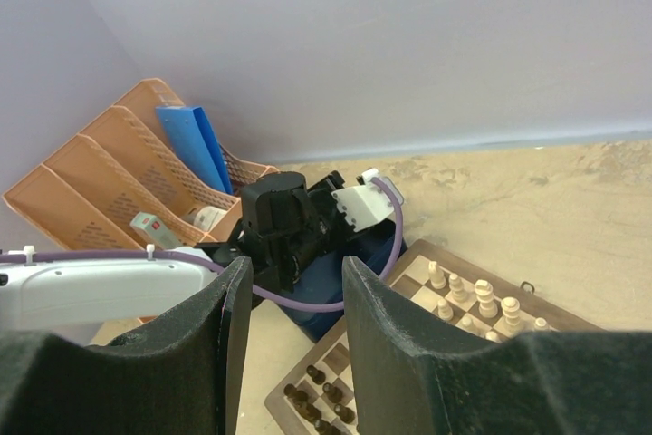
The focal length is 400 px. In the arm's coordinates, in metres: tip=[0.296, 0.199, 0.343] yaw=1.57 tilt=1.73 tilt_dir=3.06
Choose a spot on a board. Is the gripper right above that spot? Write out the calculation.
Board: pixel (326, 357)
Spot straight below the gripper: below the image
Gap right in the image ~ -0.113 m
Gap up in the image ~ 0.145 m
Image right, in the arm's axes = (cos(yaw), sin(yaw)) = (cos(1.57), sin(1.57)) = (0.001, 1.000)
Image up, in the arm's axes = (-sin(yaw), cos(yaw)) = (-1.000, 0.001)
Move = gap right * image right + gap up * image up = -0.113 * (0.001, 1.000) + 0.145 * (-1.000, 0.001) = (-0.145, -0.113) m
Goal = tip + move = (0.296, 0.199) + (-0.145, -0.113) = (0.151, 0.086) m
Length of the move = sqrt((-0.145)**2 + (-0.113)**2) = 0.184 m
Lined up (within 0.02 m)? 0.184 >= 0.02, so no
